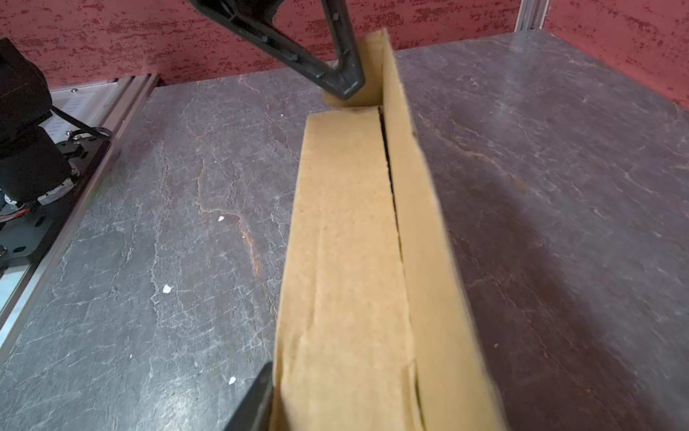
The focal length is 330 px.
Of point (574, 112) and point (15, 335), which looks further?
point (574, 112)

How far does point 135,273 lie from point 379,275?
286 millimetres

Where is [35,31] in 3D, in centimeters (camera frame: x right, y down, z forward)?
(-51.5, -28.8, 53.2)

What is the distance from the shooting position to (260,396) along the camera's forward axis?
0.07 metres

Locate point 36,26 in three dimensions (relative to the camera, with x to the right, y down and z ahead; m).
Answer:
(-0.509, -0.293, 0.528)

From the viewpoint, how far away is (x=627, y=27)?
0.48 metres

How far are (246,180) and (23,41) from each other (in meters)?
0.52

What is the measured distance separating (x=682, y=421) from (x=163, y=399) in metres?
0.32

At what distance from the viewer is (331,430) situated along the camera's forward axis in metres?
0.07

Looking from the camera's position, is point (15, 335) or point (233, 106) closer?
point (15, 335)

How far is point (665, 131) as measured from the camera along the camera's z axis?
376 millimetres

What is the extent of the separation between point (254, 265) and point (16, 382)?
0.18 meters

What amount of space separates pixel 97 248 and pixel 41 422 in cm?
14.5

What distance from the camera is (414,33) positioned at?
2.091 feet

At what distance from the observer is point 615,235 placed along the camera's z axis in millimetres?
289

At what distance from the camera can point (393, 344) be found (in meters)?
0.08

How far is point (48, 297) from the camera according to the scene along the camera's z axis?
0.29 meters

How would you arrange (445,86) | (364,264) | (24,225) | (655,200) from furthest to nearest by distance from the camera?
1. (445,86)
2. (24,225)
3. (655,200)
4. (364,264)

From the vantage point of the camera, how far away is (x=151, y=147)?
1.432 feet

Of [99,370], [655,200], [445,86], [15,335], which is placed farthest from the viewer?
[445,86]

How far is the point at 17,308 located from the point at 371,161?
1.112 feet

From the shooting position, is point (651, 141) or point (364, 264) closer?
point (364, 264)

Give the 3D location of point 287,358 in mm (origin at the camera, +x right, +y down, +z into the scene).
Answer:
(-14, 33, 86)
